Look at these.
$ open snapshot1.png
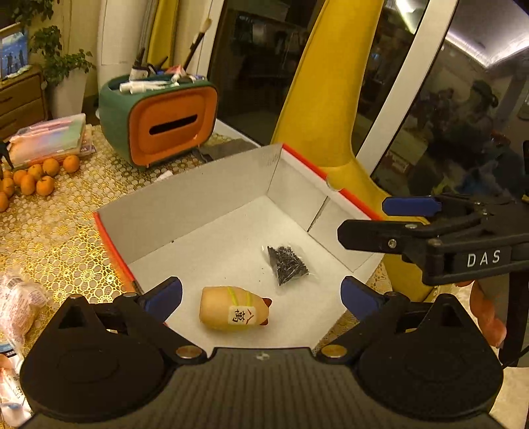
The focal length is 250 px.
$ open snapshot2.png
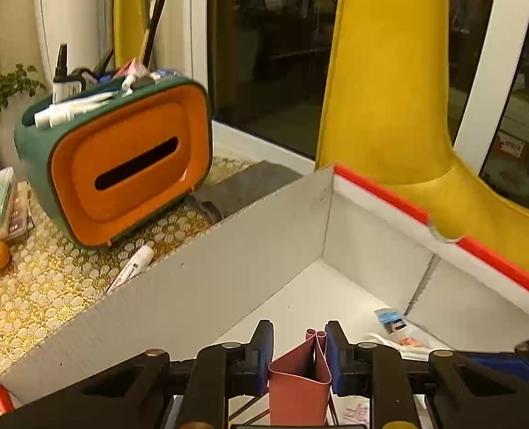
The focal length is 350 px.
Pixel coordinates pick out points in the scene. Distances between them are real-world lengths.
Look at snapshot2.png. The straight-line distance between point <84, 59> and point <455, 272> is 152 centimetres.
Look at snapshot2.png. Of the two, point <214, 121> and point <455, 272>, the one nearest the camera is point <455, 272>.
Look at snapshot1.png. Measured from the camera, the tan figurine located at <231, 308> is 23 centimetres away.
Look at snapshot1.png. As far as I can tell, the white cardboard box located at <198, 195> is 30 centimetres from the camera.
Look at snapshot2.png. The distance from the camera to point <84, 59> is 122 centimetres.
